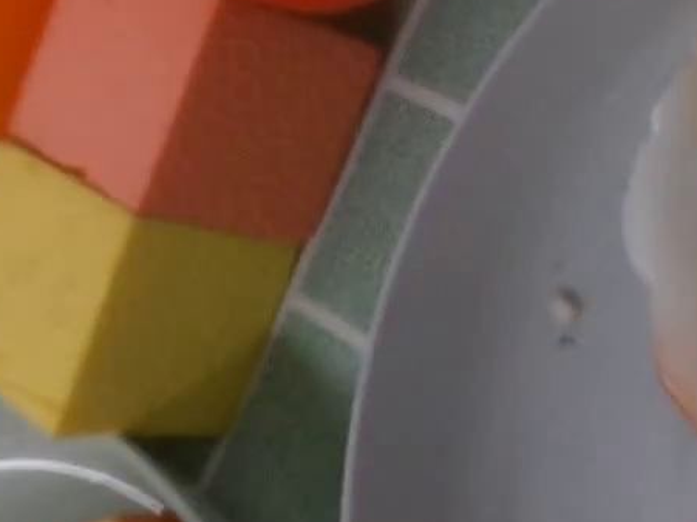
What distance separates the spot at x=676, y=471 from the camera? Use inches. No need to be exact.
7 in
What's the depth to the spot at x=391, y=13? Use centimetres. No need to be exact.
24 cm
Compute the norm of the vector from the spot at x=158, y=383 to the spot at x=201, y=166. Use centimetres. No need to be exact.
4 cm
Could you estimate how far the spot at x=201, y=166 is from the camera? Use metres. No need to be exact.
0.22 m
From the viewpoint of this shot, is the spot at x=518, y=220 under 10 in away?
yes
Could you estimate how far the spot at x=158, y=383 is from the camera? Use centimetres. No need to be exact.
23 cm
